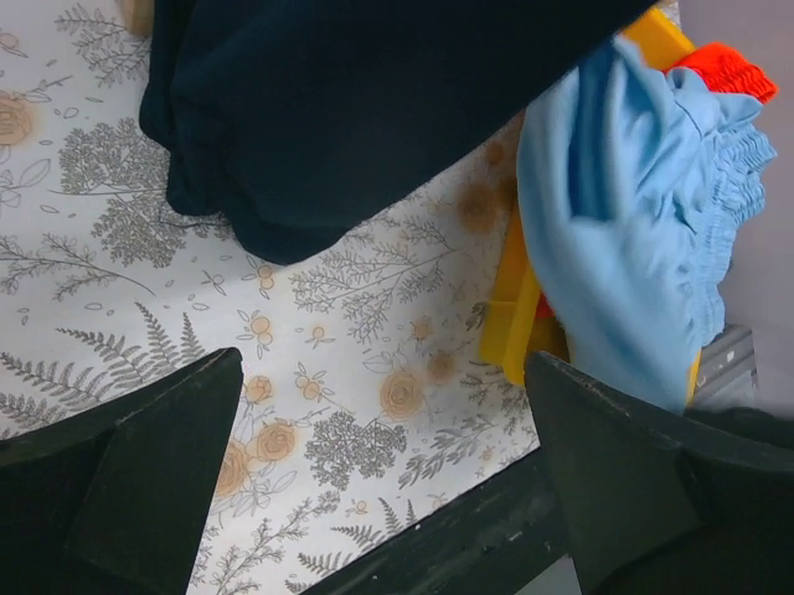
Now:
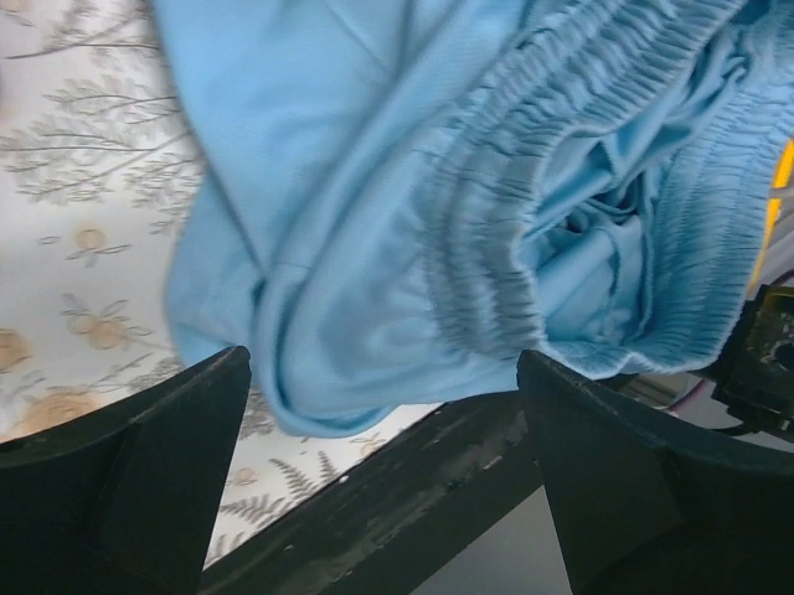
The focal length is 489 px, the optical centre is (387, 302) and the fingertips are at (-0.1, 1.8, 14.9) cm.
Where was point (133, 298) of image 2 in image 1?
[330, 370]
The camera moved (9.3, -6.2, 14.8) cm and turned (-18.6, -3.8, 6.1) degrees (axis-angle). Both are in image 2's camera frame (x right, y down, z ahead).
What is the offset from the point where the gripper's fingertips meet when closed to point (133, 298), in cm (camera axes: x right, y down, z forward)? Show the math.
In image 1: (330, 370)
Lens distortion: small
Without the rotation = (330, 370) rotated by (18.6, 3.8, -6.1) degrees = (362, 214)
Shift in x = 362 - 133 = 229 px
Pixels from centre = 362 - 387 = -25 px
Depth = (focal length · move right - pixels from centre · move ahead) / shift = (489 · 9.3 - (-25) · 14.8) / 229 = (4547.7 - (-370)) / 229 = 4917.7 / 229 = 21.5 cm
Right of the camera = (x - centre x) · depth / focal length = (133 - 387) · 21.5 / 489 = -11.2 cm
Down from the camera = (y - centre y) · depth / focal length = (298 - 302) · 21.5 / 489 = -0.2 cm
Offset = (right, down, depth) - fingertips = (-11.2, -0.2, 21.5) - (-0.1, 1.8, 14.9) = (-11.1, -2.0, 6.6) cm
Between the fingers? no
